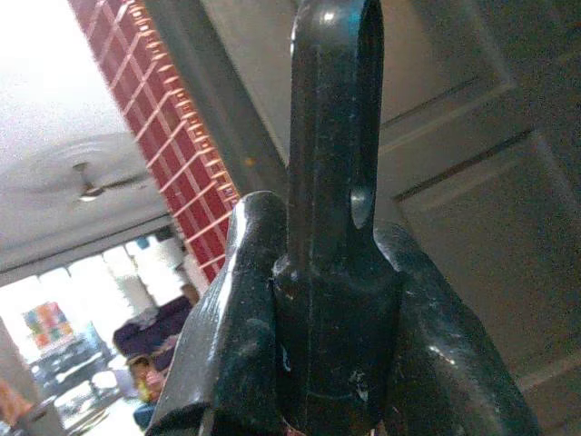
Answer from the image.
Camera-to-black dustpan handle near [331, 137] range in cm? -> 5.7 cm
Depth estimate for the spot at pixel [370, 134], please. I need it in cm. -> 5.9 cm
I'd like the distance from the camera to the spot at pixel [353, 415]. I need it in cm. -> 6.5 cm
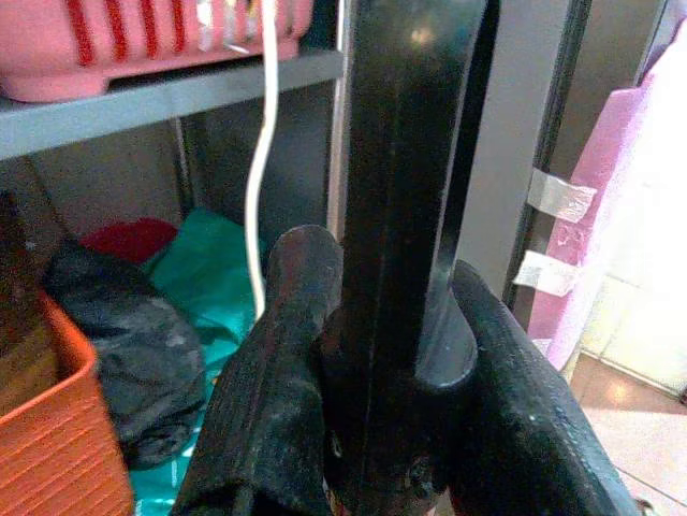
Camera-to-spot at pixel [301, 299] range in cm? -> 7.0 cm
Depth estimate for the spot at pixel [66, 393], please. I need it in cm. -> 29.7 cm
I'd like the distance from the camera to the spot at pixel [155, 499]. I need it in cm. -> 47.3 cm
